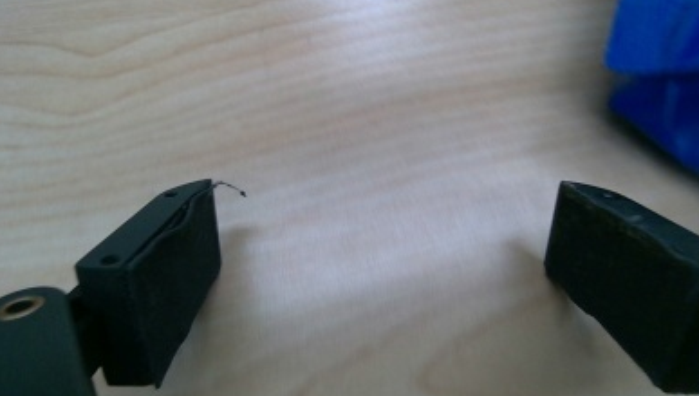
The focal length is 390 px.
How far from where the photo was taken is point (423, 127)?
4.68 inches

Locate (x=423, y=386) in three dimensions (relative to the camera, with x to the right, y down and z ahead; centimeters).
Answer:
(1.7, 4.2, 8.9)

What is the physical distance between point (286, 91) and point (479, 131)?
0.201ft

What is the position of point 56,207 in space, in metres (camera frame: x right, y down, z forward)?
(-0.082, 0.003, 0.108)

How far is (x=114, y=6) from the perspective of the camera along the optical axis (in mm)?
143

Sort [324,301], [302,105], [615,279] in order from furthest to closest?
1. [302,105]
2. [324,301]
3. [615,279]

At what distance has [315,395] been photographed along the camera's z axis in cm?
8.8

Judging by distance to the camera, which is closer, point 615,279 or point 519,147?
point 615,279

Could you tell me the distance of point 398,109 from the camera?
12.2 centimetres

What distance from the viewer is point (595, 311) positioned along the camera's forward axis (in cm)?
7.7

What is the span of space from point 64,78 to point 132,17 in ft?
0.11

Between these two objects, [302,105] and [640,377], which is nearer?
[640,377]

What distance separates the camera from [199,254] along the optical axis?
80 millimetres

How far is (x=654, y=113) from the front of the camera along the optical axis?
106 mm

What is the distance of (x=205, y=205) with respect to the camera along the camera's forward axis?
84 millimetres

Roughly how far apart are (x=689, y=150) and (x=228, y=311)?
12.7 cm

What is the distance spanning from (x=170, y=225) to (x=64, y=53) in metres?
0.10
